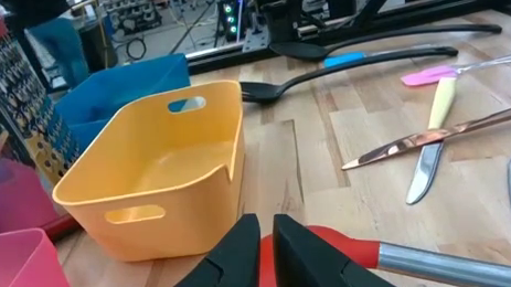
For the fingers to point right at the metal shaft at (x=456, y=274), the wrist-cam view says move down.
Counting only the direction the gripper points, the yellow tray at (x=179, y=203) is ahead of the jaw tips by 0.15 meters.
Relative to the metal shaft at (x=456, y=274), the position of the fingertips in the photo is higher.
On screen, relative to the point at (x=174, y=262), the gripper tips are higher.
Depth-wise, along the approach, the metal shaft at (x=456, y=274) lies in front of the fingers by 0.06 meters.
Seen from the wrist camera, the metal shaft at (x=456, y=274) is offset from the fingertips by 0.11 meters to the right.
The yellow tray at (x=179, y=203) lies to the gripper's left.
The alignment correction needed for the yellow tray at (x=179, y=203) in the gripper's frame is 0.05 meters to the left and 0.06 meters down.
